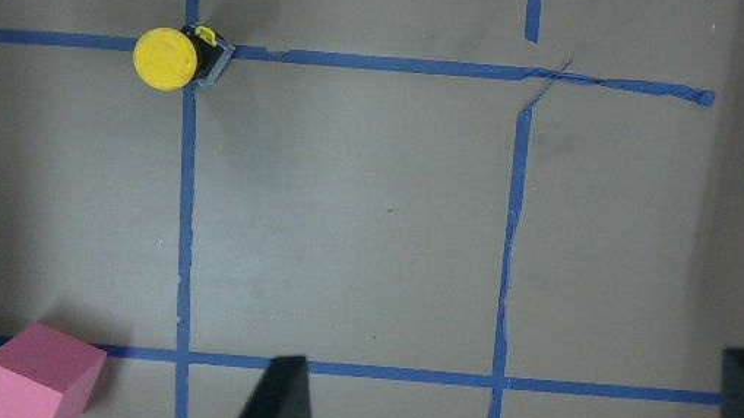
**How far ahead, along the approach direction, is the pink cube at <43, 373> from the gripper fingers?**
I'd say 0.292 m.

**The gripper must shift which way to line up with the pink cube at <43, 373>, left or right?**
Left, no doubt.

